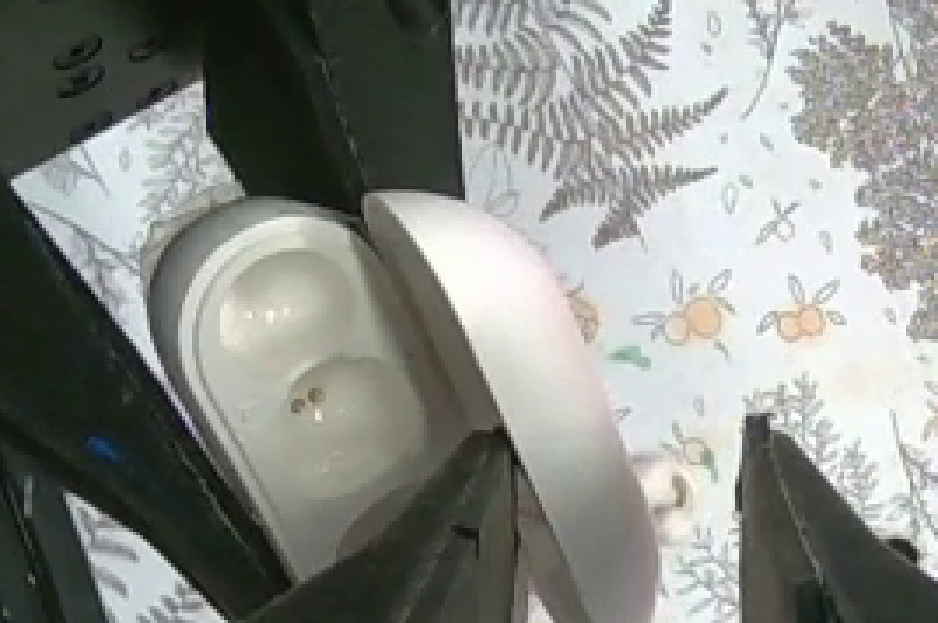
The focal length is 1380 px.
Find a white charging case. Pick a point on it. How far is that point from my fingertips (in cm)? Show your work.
Where the fingertips would meet: at (628, 462), depth ≈ 14.9 cm
White charging case: at (334, 355), depth ≈ 14.9 cm
Ahead = object depth - fingertip depth = 14.9 - 14.9 = 0.0 cm
Right of the fingertips ≈ -3.2 cm
Down from the fingertips ≈ -1.2 cm
Distance = √(ahead² + right² + down²) = √(0.0² + (-3.2)² + (-1.2)²) = 3.4 cm
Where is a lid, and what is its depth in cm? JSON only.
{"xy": [495, 320], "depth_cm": 14.1}
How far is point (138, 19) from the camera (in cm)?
16.6
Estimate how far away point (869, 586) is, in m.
0.098
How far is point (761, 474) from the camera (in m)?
0.130
